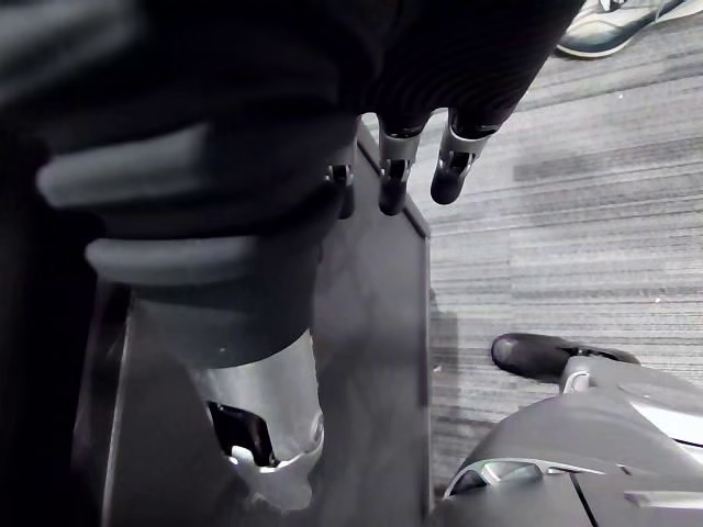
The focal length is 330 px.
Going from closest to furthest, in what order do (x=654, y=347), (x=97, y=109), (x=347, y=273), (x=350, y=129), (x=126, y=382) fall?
1. (x=97, y=109)
2. (x=350, y=129)
3. (x=126, y=382)
4. (x=347, y=273)
5. (x=654, y=347)

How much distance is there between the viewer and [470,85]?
0.241 ft

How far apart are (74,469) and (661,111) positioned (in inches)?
30.18

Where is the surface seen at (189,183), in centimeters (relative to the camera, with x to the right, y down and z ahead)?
(-2.1, -1.3, 4.6)

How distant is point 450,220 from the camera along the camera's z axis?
621 millimetres

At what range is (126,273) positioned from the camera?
0.055m

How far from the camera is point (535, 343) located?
0.516 m

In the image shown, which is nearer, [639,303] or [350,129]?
[350,129]

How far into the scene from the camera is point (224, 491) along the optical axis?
0.122 metres

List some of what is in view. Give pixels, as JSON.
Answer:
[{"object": "cabinet", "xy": [375, 363]}]

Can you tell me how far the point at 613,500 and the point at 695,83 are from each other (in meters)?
0.693

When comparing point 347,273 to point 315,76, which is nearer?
point 315,76

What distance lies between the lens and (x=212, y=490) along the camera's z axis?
11.8 cm

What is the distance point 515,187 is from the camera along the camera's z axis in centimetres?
58.2

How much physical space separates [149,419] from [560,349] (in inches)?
22.05

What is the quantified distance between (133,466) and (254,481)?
0.040m

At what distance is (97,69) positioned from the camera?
0.124 ft

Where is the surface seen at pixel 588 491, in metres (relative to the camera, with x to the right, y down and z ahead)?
(0.089, 0.079, 0.119)
